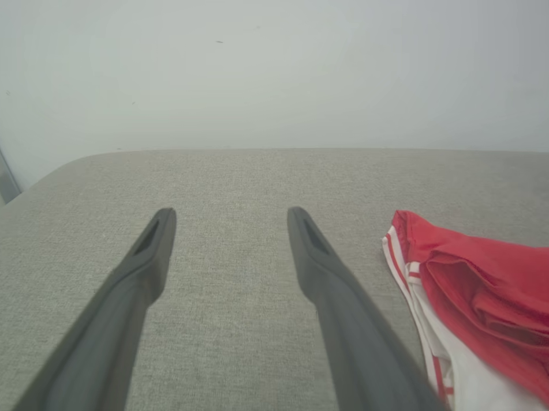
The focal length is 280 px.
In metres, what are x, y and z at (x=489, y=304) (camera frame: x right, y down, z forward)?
(0.131, 0.061, 0.185)

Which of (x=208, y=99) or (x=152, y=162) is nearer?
(x=152, y=162)

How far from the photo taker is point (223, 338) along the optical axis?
0.200 metres

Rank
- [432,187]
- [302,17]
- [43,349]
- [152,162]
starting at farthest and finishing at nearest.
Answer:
[302,17]
[152,162]
[432,187]
[43,349]

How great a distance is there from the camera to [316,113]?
62.8cm

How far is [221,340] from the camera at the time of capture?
0.199 meters

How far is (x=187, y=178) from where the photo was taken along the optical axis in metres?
0.383

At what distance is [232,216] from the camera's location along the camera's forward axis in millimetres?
308

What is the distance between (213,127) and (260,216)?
40.3 cm

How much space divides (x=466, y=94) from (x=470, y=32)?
0.120 metres

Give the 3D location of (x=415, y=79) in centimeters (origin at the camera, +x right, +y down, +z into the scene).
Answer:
(28.8, -25.8, 59.6)

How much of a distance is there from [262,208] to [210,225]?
6.3 centimetres

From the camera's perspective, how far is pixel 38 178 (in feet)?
2.352

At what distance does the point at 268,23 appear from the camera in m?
0.531

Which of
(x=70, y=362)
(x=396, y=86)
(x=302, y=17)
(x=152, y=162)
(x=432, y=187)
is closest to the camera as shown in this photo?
(x=70, y=362)

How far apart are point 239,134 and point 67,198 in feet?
1.288

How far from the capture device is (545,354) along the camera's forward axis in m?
0.163

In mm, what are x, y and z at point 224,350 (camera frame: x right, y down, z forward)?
(-35, 100, 194)

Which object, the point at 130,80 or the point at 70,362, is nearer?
the point at 70,362

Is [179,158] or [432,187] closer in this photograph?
[432,187]

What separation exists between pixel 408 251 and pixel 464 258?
1.57 inches

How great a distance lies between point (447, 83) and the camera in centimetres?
60.1

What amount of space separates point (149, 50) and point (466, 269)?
63.7 cm
